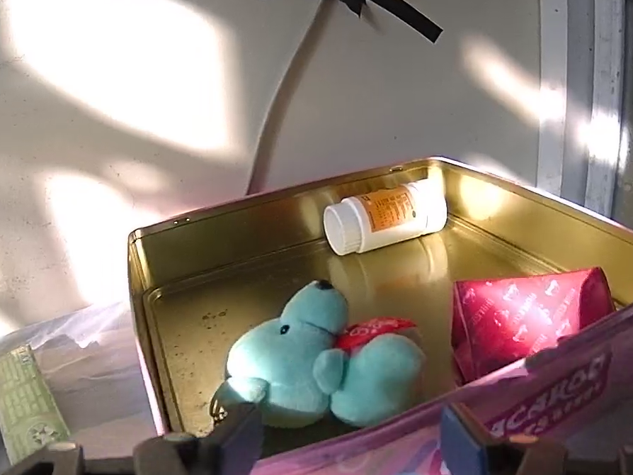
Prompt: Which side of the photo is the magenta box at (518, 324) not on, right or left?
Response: left

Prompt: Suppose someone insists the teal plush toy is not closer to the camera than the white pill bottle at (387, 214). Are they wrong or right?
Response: wrong

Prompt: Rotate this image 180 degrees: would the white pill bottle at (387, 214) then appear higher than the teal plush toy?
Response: no

